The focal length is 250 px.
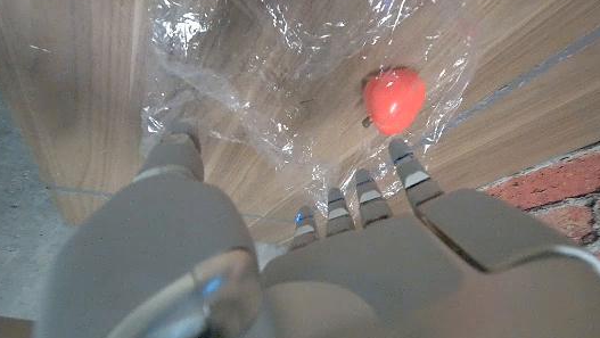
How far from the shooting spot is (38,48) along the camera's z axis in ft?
0.696

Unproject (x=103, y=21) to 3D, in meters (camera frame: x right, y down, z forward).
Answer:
(-0.147, -0.102, 0.196)

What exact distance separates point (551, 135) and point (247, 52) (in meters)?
0.428

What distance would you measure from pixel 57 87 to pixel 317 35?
245 mm

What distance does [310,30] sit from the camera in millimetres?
196

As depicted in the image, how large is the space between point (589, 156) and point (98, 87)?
2.201 ft

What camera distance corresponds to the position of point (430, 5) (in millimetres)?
197

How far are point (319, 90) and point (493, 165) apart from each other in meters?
0.354

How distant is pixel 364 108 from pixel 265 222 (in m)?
0.368

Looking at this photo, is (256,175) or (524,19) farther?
(256,175)

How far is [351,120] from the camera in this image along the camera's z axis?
0.300m

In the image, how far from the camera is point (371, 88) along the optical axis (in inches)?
9.84

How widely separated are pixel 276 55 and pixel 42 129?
27.9 cm

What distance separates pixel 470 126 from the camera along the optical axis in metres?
0.327

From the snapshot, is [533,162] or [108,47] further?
[533,162]

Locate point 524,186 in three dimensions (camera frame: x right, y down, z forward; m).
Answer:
(0.409, 0.029, 0.450)

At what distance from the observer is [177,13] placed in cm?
19.1

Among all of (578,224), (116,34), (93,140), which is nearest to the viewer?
(116,34)

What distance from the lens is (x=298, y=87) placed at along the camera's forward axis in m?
0.242

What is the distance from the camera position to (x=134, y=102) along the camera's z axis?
0.865ft

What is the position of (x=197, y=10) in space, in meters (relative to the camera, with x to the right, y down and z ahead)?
(-0.073, -0.104, 0.187)

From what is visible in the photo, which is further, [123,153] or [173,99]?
[123,153]

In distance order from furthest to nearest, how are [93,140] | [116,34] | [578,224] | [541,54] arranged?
[578,224], [93,140], [541,54], [116,34]
